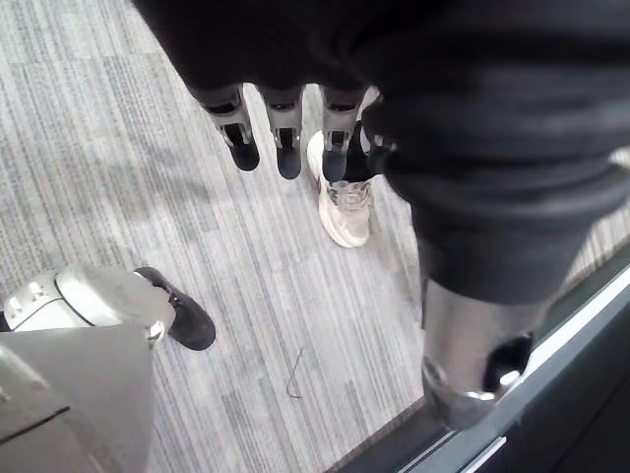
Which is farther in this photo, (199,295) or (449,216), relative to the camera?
(199,295)

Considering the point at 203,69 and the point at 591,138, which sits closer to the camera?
the point at 591,138

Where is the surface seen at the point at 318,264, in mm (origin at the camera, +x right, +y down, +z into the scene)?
(-12, 45, 695)

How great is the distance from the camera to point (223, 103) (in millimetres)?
114

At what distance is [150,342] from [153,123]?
446 mm

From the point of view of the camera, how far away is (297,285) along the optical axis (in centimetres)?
67.0

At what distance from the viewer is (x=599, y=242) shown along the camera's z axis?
3.622 ft

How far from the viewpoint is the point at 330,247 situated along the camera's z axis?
0.711 meters

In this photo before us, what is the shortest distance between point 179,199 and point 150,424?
1.511 ft

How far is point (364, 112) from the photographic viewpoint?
77 millimetres

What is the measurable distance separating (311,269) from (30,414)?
1.887 feet

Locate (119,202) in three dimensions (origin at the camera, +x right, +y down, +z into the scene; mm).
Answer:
(-359, -75, 528)

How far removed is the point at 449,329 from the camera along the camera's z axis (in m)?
0.089

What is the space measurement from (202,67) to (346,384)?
0.739m

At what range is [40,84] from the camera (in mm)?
481

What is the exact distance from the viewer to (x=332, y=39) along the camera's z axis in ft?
0.209

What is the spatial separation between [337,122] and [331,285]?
0.589m

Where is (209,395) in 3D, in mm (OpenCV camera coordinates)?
(-221, 290, 578)

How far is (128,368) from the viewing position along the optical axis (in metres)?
0.192

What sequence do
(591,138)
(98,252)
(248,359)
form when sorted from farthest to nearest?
(248,359) > (98,252) > (591,138)

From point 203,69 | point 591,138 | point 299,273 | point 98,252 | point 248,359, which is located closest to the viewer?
point 591,138

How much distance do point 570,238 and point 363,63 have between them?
0.059 meters

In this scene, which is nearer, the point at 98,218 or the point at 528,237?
the point at 528,237
